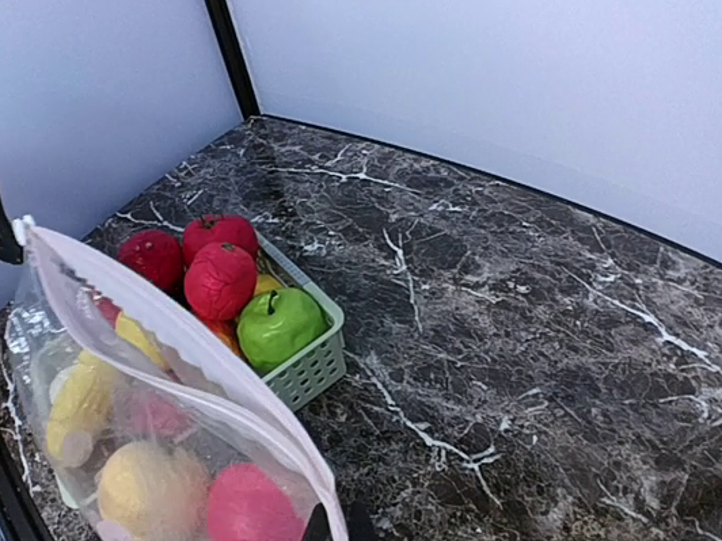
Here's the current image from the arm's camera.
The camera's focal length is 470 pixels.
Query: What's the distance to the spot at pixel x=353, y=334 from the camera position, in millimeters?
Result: 485 millimeters or so.
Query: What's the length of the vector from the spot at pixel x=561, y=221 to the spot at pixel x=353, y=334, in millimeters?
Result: roughly 305 millimeters
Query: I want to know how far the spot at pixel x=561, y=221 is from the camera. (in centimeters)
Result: Depth: 55.9 centimeters.
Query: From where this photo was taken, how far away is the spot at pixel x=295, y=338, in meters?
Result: 0.375 meters, roughly.
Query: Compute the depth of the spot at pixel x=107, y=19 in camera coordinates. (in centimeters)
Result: Somewhere near 63.6 centimeters.
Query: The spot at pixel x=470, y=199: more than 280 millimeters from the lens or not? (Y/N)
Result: Y
